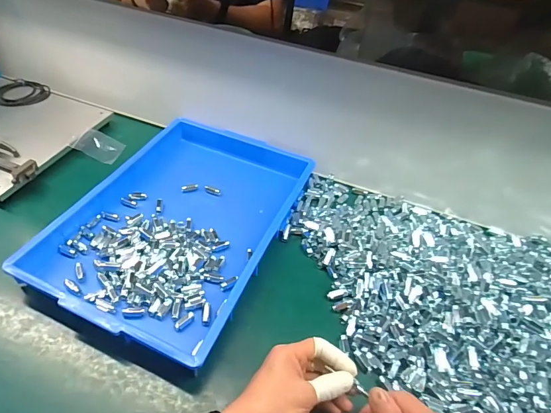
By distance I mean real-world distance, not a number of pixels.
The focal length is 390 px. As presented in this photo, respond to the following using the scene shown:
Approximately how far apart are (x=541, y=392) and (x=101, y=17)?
96.6 centimetres

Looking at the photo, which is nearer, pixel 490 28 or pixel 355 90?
pixel 355 90

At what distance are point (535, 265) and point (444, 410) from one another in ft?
0.89

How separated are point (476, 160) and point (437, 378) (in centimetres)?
39.8

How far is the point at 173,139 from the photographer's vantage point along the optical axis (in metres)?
0.75

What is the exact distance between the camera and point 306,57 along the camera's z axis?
74.8 cm

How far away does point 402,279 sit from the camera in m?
0.54

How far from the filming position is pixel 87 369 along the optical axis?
436 millimetres

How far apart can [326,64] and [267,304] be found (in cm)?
46.2

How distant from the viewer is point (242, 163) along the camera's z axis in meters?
0.71

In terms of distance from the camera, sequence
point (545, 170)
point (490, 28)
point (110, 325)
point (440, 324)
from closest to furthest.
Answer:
1. point (110, 325)
2. point (440, 324)
3. point (545, 170)
4. point (490, 28)

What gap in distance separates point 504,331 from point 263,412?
0.33 metres

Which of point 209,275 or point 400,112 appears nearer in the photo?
point 209,275

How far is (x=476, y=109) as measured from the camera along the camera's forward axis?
0.68m

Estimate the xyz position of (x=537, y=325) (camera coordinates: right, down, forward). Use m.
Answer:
(0.323, 0.148, 0.507)

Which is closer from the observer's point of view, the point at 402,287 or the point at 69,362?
the point at 69,362

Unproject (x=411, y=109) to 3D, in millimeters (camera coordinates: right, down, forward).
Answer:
(236, -170, 699)

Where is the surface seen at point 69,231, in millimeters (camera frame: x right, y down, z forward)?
(-306, 38, 553)

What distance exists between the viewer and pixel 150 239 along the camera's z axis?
1.820ft

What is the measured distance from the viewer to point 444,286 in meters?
0.53

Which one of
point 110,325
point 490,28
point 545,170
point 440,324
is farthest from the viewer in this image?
point 490,28

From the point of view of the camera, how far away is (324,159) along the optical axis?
76.3 cm

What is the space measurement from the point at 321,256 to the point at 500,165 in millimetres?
358
